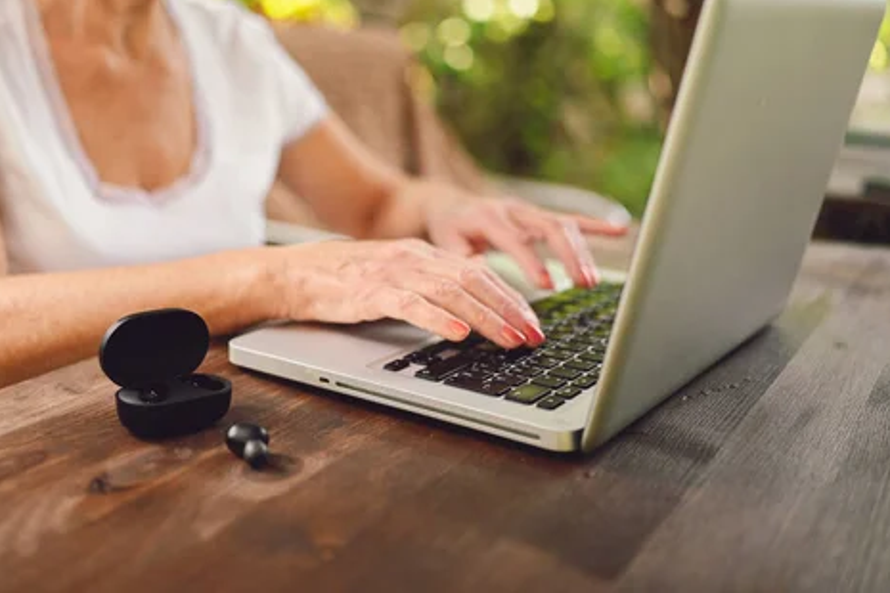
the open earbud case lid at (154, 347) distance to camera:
839 millimetres.
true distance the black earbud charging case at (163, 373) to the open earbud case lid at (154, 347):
16 millimetres.
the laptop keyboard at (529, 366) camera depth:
884 millimetres.
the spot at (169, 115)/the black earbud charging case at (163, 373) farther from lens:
The spot at (169, 115).
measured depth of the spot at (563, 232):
1122 millimetres.
